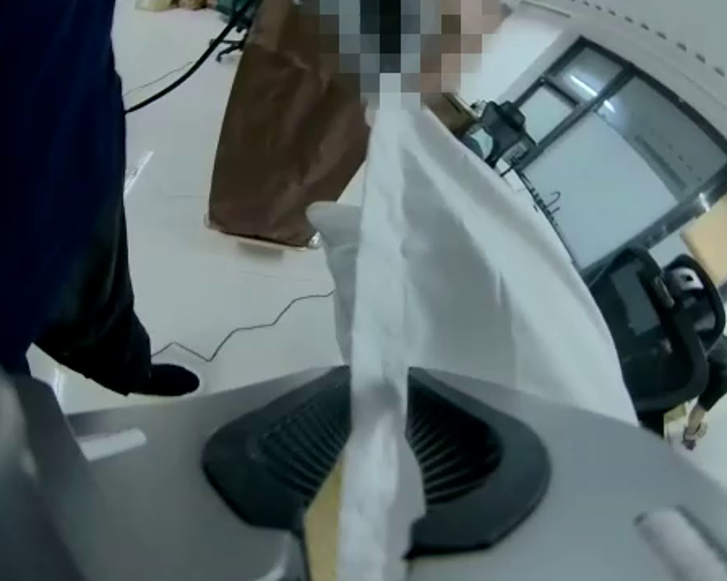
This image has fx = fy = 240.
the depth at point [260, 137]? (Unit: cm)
51.3 centimeters
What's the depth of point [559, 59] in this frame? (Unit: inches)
70.8 inches
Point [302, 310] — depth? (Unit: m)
1.028 meters
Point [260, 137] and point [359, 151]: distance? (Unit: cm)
26.2 centimeters
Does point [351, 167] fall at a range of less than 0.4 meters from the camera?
No
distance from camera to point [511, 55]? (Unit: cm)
214.0 centimeters
